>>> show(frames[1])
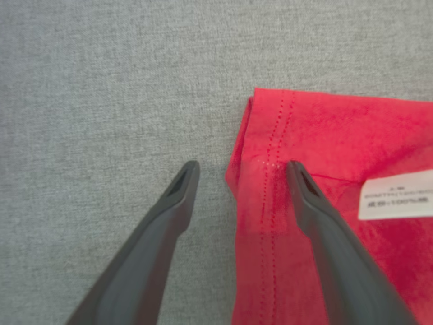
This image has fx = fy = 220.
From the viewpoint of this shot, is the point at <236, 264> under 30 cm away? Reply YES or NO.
YES
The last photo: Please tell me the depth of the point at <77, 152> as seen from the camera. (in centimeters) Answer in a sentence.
The distance between the lens and the point at <77, 152> is 11.7 cm.
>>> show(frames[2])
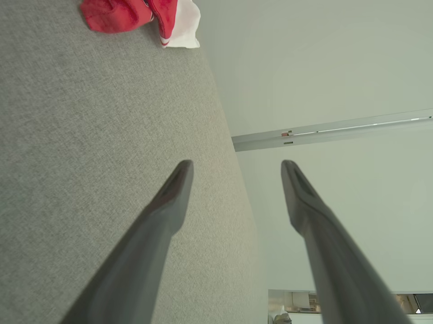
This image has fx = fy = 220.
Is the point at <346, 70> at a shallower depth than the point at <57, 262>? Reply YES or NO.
NO
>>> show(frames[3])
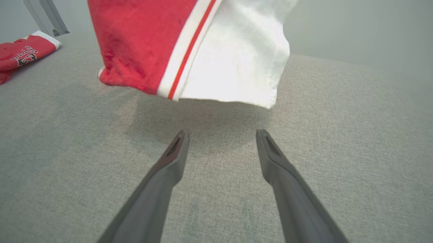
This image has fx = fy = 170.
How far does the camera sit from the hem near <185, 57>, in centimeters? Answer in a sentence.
By my estimate, the hem near <185, 57> is 13.3 cm from the camera.
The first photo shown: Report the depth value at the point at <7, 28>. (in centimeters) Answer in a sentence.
The point at <7, 28> has a depth from the camera of 12.1 cm.
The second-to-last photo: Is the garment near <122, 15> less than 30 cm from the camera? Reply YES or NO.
YES
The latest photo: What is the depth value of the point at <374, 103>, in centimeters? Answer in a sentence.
The point at <374, 103> lies at roughly 26.1 cm from the camera.
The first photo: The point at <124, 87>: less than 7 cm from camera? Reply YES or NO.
NO
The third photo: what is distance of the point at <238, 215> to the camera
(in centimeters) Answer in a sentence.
The distance between the camera and the point at <238, 215> comes out to 15.6 cm.
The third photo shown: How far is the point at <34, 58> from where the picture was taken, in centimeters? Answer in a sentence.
The point at <34, 58> appears at a camera distance of 33.0 cm.
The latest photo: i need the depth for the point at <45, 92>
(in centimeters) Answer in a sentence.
The point at <45, 92> has a depth from the camera of 26.5 cm.
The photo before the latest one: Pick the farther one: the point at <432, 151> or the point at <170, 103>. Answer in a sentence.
Given the point at <432, 151> and the point at <170, 103>, the farther one from the lens is the point at <432, 151>.
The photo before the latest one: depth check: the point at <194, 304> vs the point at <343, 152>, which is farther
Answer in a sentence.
Given the point at <194, 304> and the point at <343, 152>, the farther one from the lens is the point at <343, 152>.
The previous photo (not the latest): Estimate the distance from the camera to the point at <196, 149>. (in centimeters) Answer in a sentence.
The range from the camera to the point at <196, 149> is 29.8 cm.
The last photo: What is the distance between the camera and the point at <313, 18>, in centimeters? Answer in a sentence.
By my estimate, the point at <313, 18> is 56.3 cm from the camera.
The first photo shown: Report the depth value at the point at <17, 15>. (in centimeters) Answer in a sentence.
The camera sees the point at <17, 15> at a depth of 12.1 cm.
